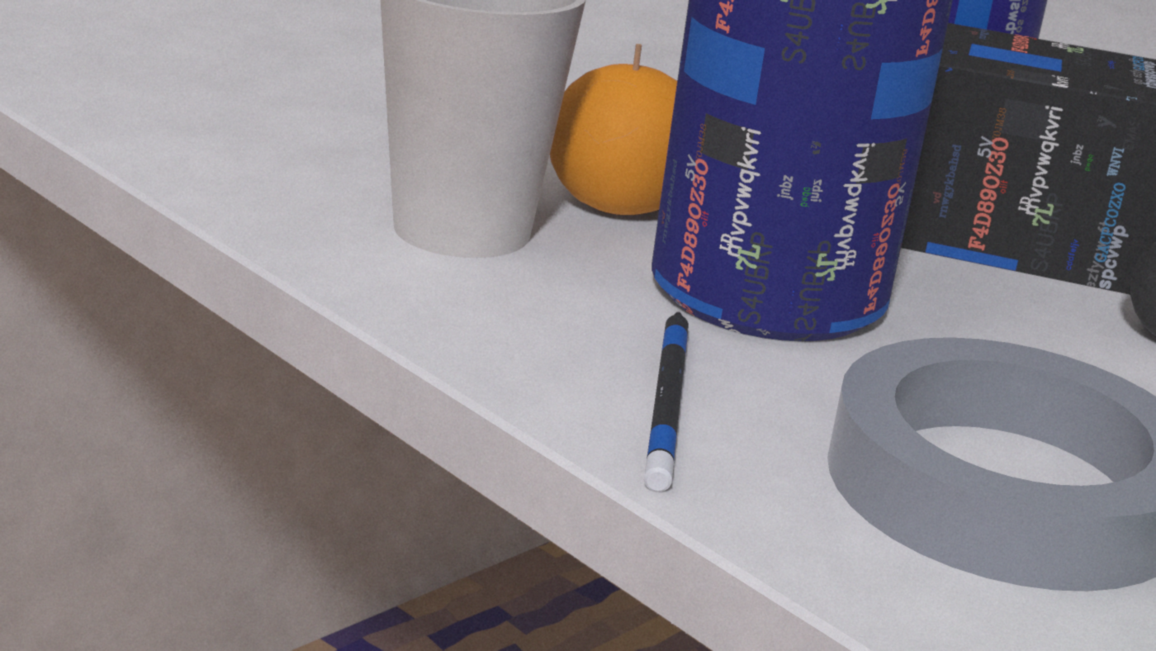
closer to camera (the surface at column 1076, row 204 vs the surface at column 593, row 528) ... The surface at column 593, row 528.
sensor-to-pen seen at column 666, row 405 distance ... 51.3 centimetres.
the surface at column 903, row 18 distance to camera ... 53.4 centimetres.
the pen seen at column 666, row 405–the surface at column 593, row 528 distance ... 4.8 centimetres.
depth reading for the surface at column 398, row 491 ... 141.6 centimetres.
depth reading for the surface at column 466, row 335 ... 55.9 centimetres.
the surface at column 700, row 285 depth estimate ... 58.0 centimetres.
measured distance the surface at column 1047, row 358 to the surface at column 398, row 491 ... 93.9 centimetres.
